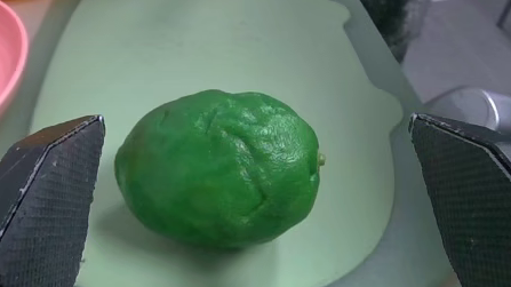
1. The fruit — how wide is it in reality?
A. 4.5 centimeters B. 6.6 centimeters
B. 6.6 centimeters
